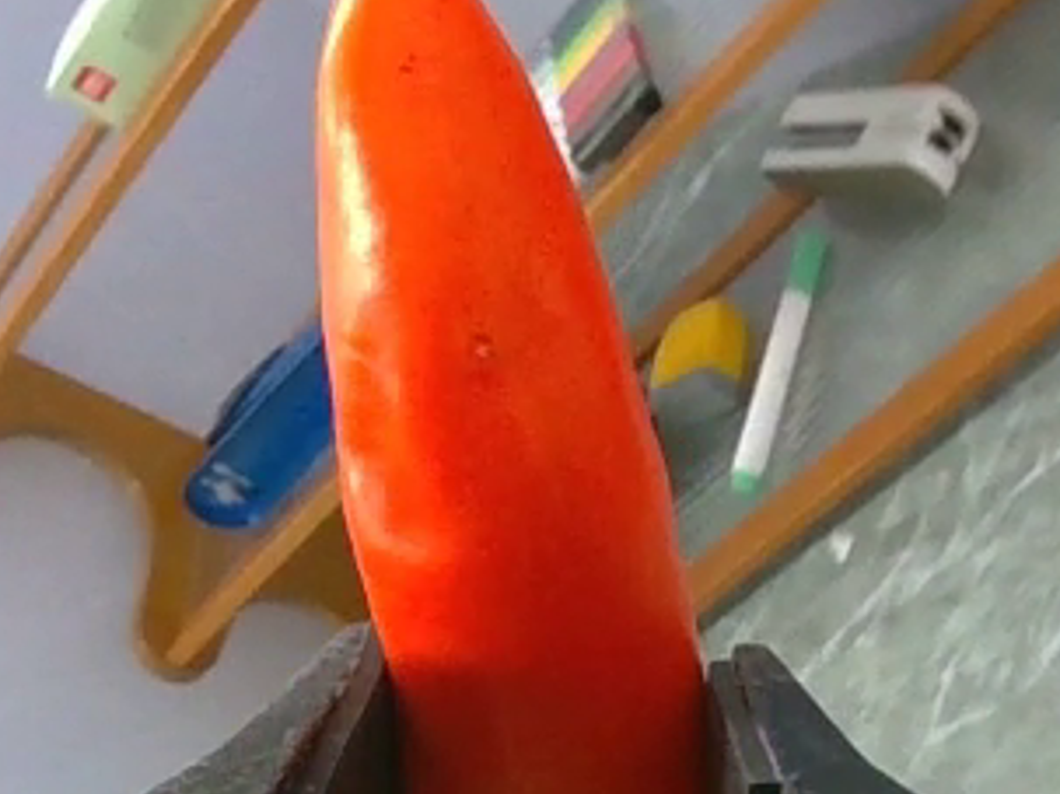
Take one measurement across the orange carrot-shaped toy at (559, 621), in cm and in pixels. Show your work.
Real span ≈ 2.6 cm
Edges: (384, 644), (686, 606)
Span in the image = sqrt((686 - 384)^2 + (644 - 606)^2) = 304 px
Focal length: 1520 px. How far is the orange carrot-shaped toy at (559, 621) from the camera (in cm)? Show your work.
Depth = focal length * real span / span in the image = 1520 * 2.6 / 304 = 13.0 cm
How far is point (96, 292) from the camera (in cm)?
76.1
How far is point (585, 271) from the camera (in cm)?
12.3
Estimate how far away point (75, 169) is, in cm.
65.0
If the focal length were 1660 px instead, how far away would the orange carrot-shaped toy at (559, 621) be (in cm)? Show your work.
Depth = focal length * real span / span in the image = 1660 * 2.6 / 304 = 14.2 cm
